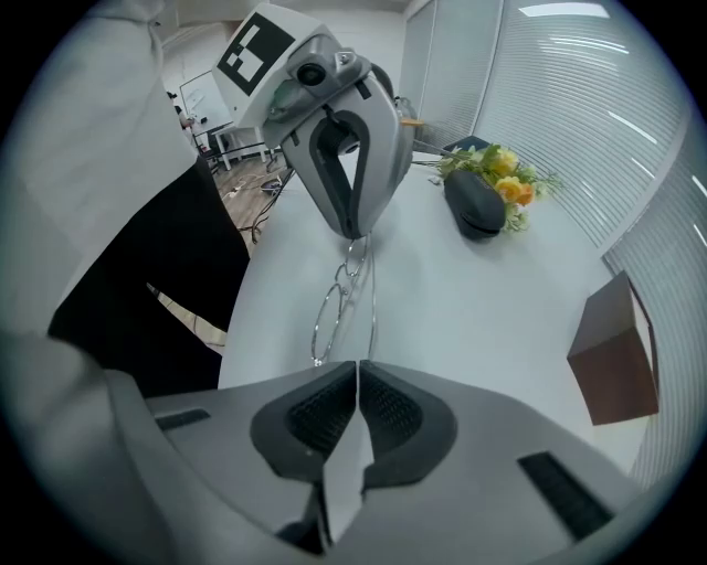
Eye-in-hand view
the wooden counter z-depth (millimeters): Can't see any wooden counter.
farther one between the surface at (223, 149) and the round lens: surface at (223, 149)
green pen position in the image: Not in this picture.
3D distance between the surface at (359, 189) and the surface at (405, 263) (millimeters): 102
